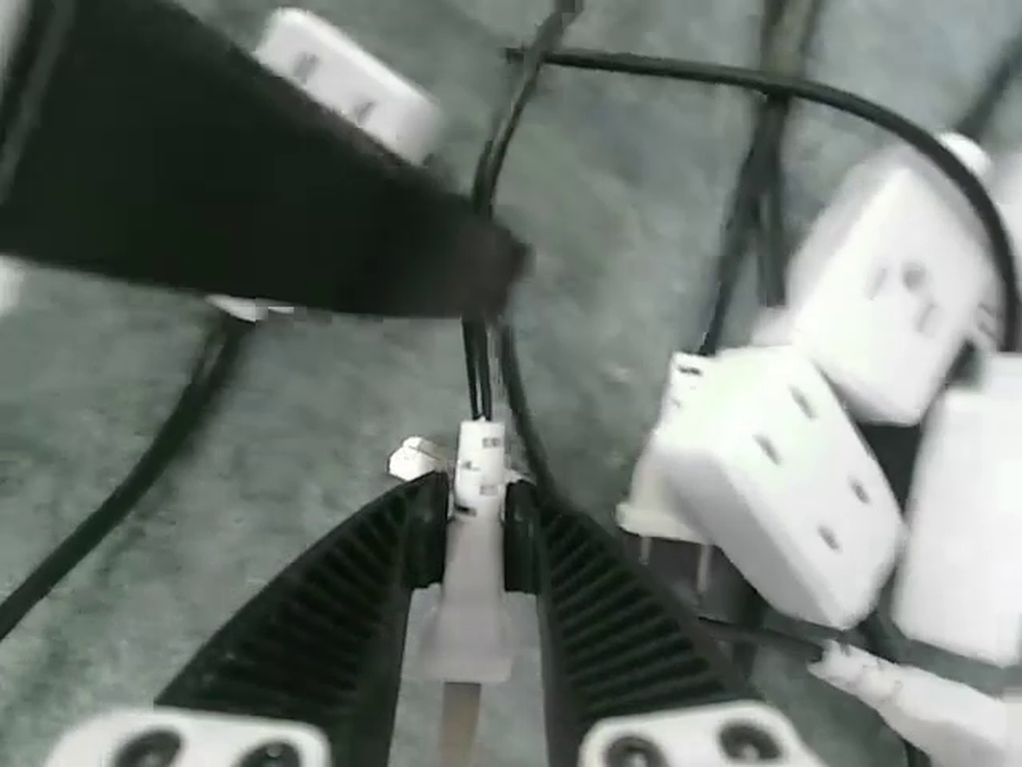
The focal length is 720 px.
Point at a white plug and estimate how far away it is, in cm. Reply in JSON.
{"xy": [775, 472], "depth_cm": 12.7}
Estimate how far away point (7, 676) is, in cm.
15.8
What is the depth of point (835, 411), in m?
0.135
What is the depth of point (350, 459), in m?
0.158
